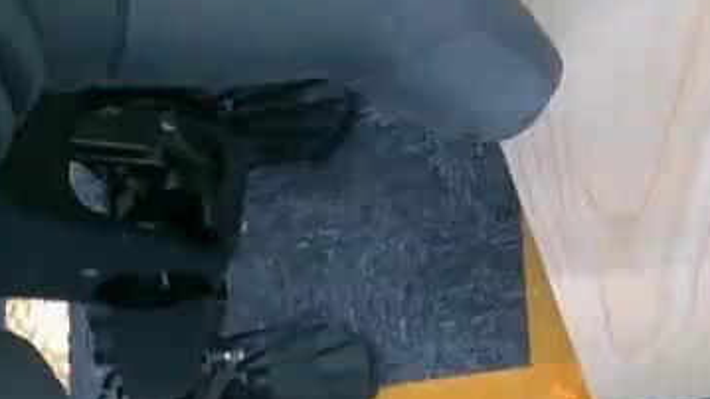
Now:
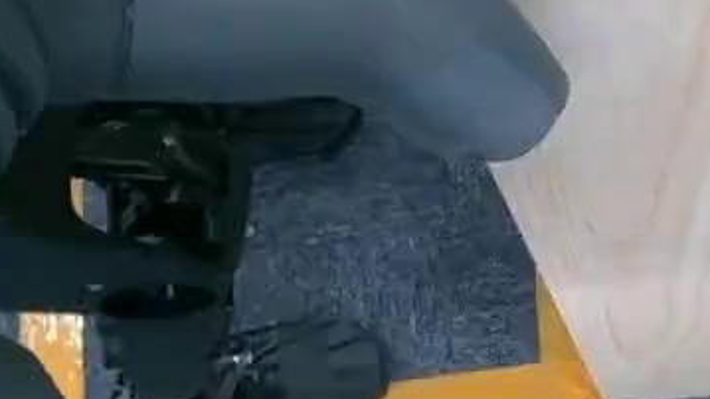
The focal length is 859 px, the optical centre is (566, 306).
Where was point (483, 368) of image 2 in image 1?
[473, 371]
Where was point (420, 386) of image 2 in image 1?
[409, 390]
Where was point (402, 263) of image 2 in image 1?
[392, 268]
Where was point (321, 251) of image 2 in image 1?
[311, 256]
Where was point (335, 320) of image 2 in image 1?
[324, 324]
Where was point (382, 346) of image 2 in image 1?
[372, 350]
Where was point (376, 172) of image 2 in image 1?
[367, 177]
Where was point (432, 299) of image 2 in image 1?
[422, 304]
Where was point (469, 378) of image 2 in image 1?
[459, 382]
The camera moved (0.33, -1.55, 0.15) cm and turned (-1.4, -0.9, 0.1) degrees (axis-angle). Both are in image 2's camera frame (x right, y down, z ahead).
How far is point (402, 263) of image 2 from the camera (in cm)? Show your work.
In image 1: (392, 268)
Lens distortion: small
Corrected for the turn = (392, 268) rotated by (1.4, 0.9, -0.1) degrees = (406, 247)
Parallax in y = 247 - 263 = -16 px
Pixels from centre = 247 - 306 = -59 px
Depth = (focal length · move down - pixels from centre · move ahead) / parallax = (859 · (-1.55) - (-59) · 0.15) / (-16) = (-1331.45 - (-8.85)) / (-16) = -1322.6 / (-16) = 82.7 cm
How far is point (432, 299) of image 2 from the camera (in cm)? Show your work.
In image 1: (422, 304)
Lens distortion: small
Corrected for the turn = (422, 304) rotated by (1.4, 0.9, -0.1) degrees = (436, 283)
Parallax in y = 283 - 299 = -16 px
Pixels from centre = 283 - 306 = -23 px
Depth = (focal length · move down - pixels from centre · move ahead) / parallax = (859 · (-1.55) - (-23) · 0.15) / (-16) = (-1331.45 - (-3.45)) / (-16) = -1328 / (-16) = 83.0 cm
